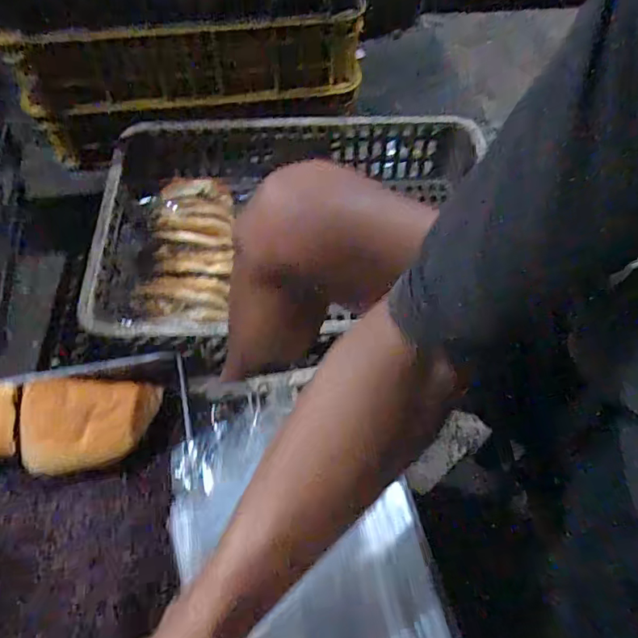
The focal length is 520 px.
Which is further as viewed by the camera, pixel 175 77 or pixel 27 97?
pixel 175 77

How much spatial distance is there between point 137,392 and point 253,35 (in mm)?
629

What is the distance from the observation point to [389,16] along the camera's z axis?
0.848 metres

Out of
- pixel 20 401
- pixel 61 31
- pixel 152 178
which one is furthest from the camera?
pixel 152 178

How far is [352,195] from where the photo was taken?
1.405 feet

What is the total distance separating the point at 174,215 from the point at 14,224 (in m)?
0.256

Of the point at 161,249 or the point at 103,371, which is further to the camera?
the point at 161,249

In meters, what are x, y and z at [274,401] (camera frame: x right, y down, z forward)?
(-0.046, 0.085, 0.532)

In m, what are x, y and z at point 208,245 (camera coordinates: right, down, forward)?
(-0.176, -0.118, 0.827)

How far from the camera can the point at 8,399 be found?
0.445m

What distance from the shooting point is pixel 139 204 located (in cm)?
81.3

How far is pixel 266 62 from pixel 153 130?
0.233 m

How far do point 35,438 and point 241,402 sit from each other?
0.606 feet

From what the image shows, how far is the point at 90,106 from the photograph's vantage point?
84.8cm

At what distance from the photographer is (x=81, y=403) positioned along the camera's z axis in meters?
0.459

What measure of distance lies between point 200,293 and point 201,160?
26.8 centimetres

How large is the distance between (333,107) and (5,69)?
0.537m

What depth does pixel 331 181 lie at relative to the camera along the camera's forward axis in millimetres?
416

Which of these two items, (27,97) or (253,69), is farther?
(253,69)

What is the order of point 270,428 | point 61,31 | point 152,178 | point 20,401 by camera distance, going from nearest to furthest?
point 20,401, point 270,428, point 61,31, point 152,178

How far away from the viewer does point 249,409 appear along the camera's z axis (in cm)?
52.5

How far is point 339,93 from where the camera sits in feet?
3.104

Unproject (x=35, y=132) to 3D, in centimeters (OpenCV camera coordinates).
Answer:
(-47.1, -31.1, 86.1)
